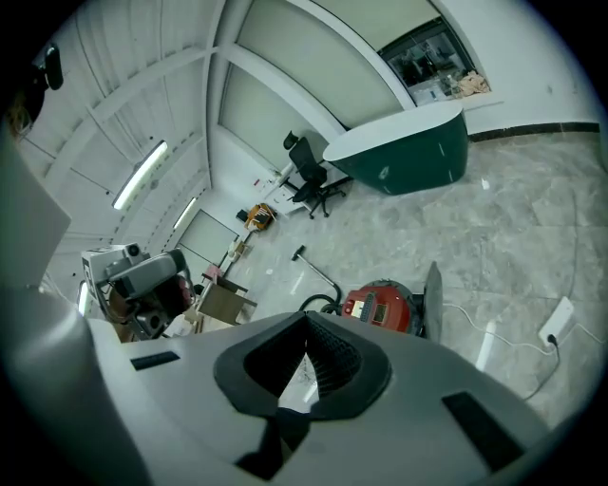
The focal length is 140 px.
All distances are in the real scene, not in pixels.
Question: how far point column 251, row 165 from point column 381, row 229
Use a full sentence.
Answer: The 3D distance between point column 251, row 165 and point column 381, row 229 comes to 10.0 ft.

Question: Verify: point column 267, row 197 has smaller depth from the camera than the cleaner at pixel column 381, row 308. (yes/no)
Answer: no

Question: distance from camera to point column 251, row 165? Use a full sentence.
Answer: The estimated depth of point column 251, row 165 from the camera is 9.6 ft.

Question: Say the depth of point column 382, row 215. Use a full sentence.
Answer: The estimated depth of point column 382, row 215 from the camera is 4.0 ft.

